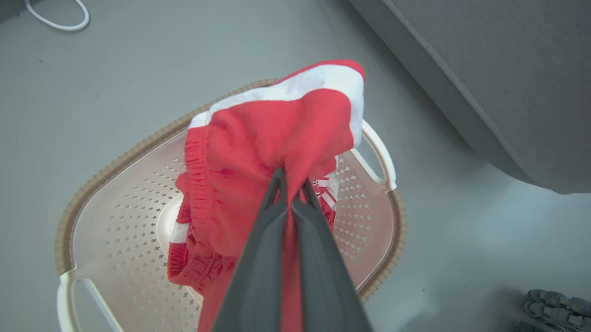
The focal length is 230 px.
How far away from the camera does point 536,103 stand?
23.3 cm

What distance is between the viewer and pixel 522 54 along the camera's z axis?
8.64 inches

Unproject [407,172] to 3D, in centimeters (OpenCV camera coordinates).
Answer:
(19.2, 2.2, 38.8)

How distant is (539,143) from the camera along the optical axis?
252mm

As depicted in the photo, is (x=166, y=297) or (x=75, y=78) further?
(x=75, y=78)

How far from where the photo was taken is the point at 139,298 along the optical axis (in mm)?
225

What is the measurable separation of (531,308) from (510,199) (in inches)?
7.20

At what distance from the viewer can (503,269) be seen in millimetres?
373

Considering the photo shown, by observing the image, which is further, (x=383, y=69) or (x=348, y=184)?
(x=383, y=69)

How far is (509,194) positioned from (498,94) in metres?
0.246

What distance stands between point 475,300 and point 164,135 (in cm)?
52.0

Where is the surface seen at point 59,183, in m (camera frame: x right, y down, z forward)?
(-0.372, 0.036, 0.332)

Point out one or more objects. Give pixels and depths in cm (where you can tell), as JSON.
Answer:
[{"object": "red clothing", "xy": [258, 152]}, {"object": "basket", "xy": [124, 216], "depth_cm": 24.1}]

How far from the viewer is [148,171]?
9.32 inches

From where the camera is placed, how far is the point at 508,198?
0.396 meters

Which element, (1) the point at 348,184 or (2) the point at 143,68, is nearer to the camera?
(1) the point at 348,184

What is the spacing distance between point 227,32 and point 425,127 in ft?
1.318

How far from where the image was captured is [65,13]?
379 mm
